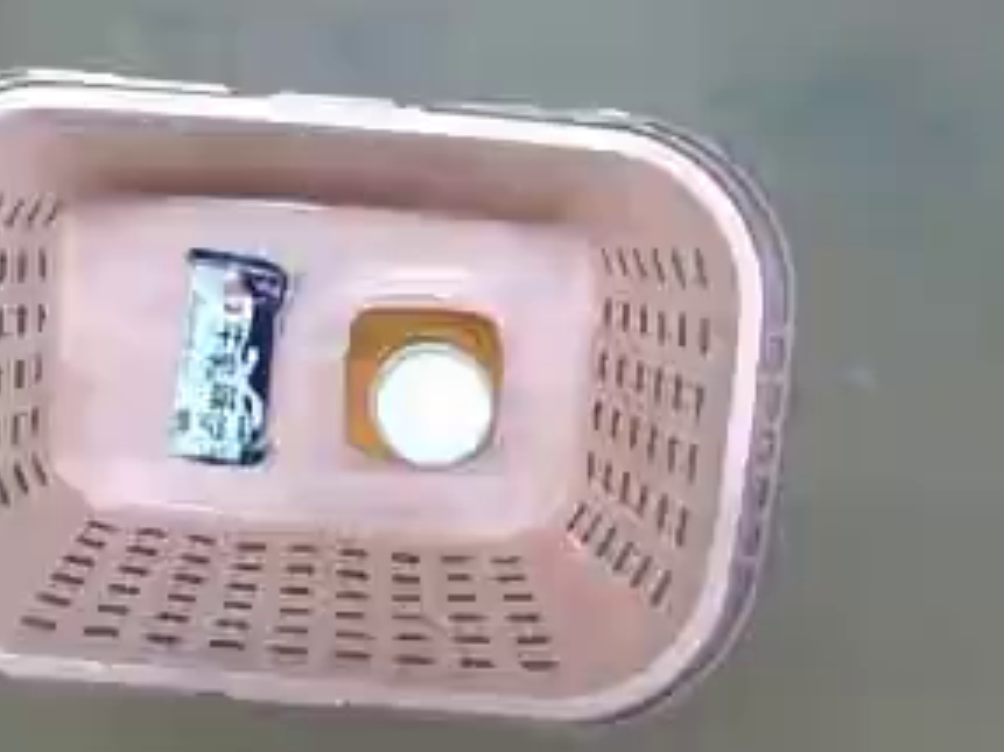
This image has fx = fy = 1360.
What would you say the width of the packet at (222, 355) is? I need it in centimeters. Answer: around 3.9 centimeters
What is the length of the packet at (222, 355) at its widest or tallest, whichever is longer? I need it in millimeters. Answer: around 91 millimeters
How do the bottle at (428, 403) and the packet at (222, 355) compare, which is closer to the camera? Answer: the bottle
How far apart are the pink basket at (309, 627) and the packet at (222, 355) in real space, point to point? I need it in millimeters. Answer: around 134 millimeters
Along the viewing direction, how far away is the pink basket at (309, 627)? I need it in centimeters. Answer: around 50.2 centimeters
